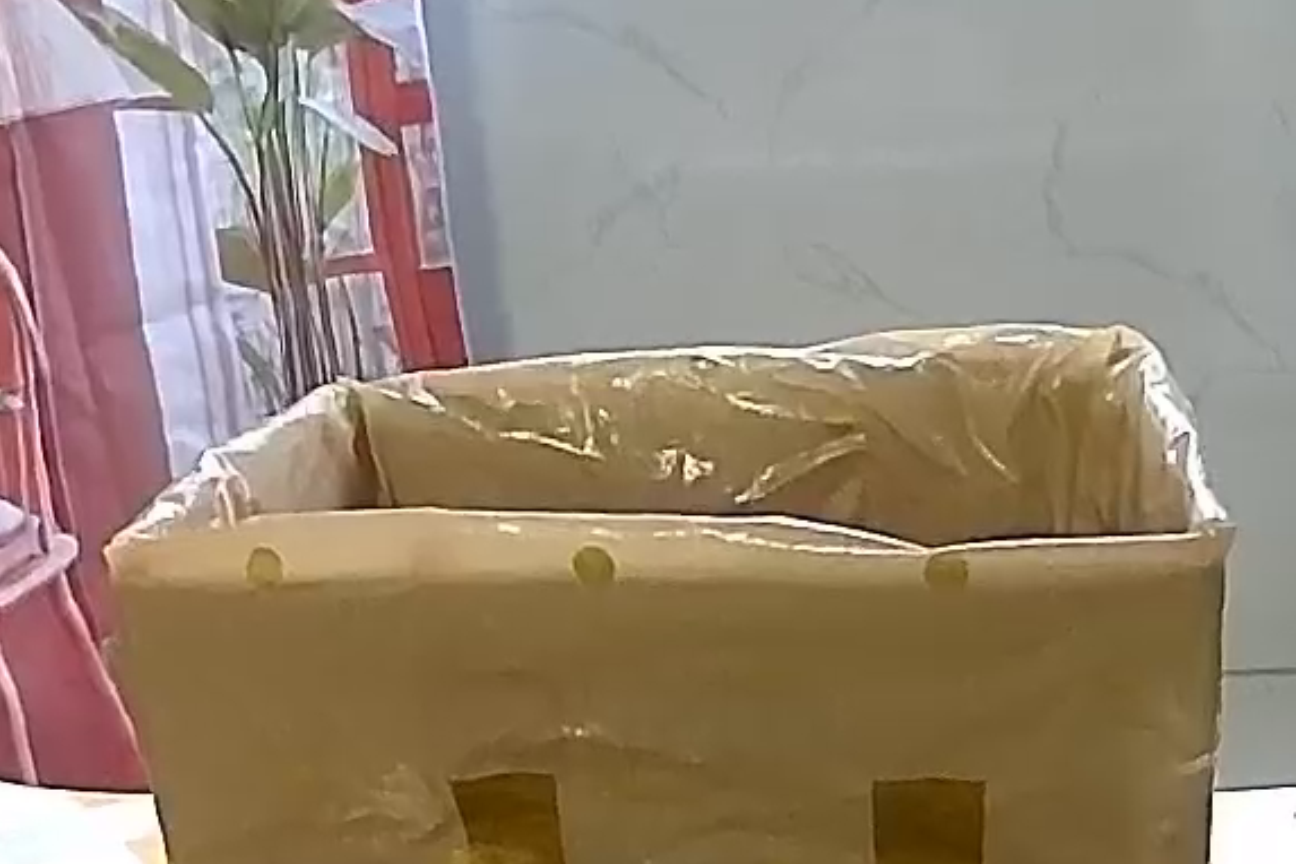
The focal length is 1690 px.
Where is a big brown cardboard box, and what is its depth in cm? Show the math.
Position in the image: (711, 747)
Endpoints: (152, 773), (1211, 773)
Size in the image = 1211 - 152 = 1059 px
Actual size: about 28.6 cm
Depth = focal length * actual size / size in the image = 1690 * 28.6 / 1059 = 45.6 cm
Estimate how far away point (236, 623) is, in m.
0.434
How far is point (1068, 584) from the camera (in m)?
0.391
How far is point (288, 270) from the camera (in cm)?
147.8
